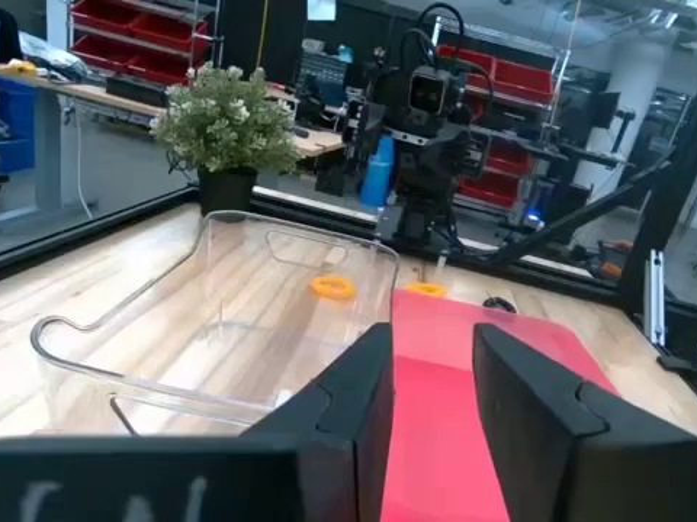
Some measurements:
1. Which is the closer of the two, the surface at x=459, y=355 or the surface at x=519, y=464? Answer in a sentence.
The surface at x=519, y=464 is closer to the camera.
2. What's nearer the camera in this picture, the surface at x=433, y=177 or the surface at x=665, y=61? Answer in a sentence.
The surface at x=433, y=177 sits closer.
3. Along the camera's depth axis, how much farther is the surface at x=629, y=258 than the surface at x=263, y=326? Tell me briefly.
Just about 26.9 cm.
